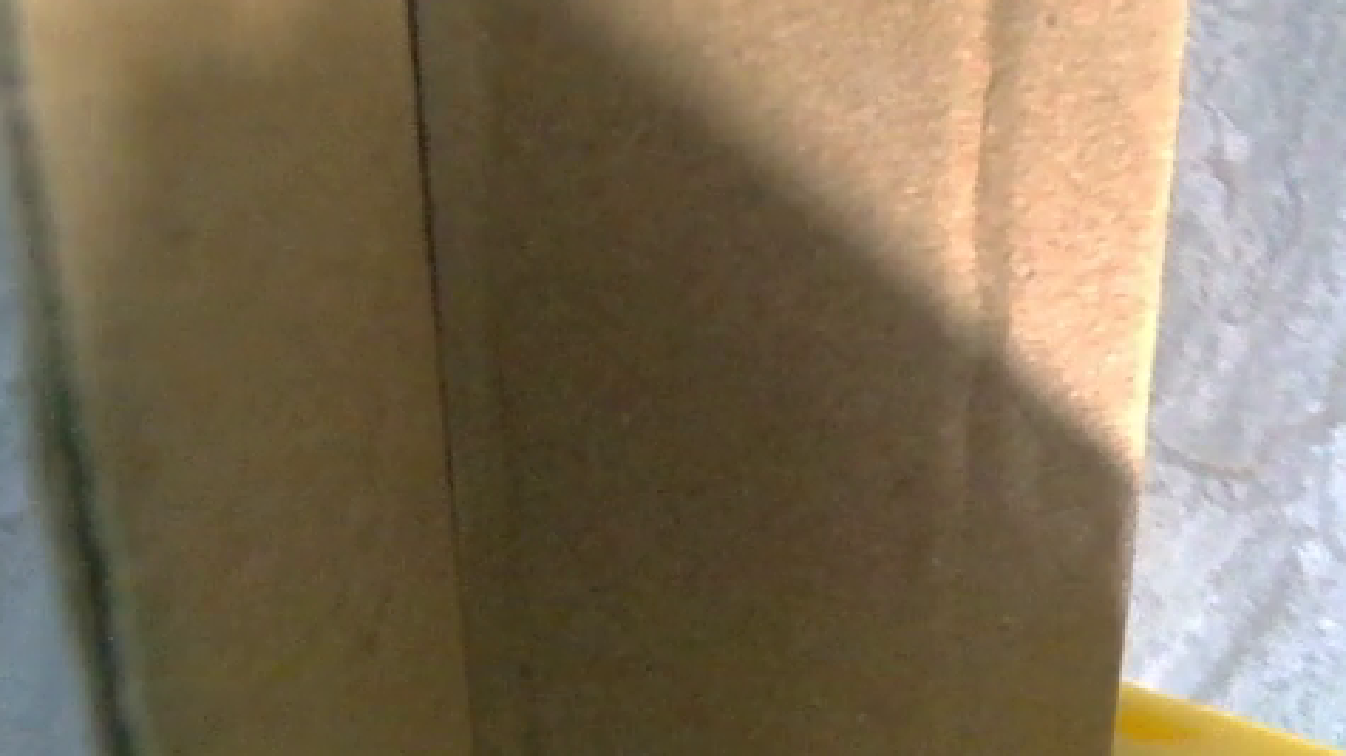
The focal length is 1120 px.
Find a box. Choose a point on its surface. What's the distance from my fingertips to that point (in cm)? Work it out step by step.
Where the fingertips would meet: pixel (800, 739), depth: about 9.3 cm
Box: pixel (579, 92), depth: about 5.3 cm
Ahead = object depth - fingertip depth = 5.3 - 9.3 = -4.0 cm
Right of the fingertips: about -1.1 cm
Down from the fingertips: about -4.6 cm
Total distance = sqrt(ahead^2 + right^2 + down^2) = sqrt((-4.0)^2 + (-1.1)^2 + (-4.6)^2) = 6.2 cm
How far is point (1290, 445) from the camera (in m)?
0.204
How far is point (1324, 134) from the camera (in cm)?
19.7
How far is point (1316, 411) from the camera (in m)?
0.203
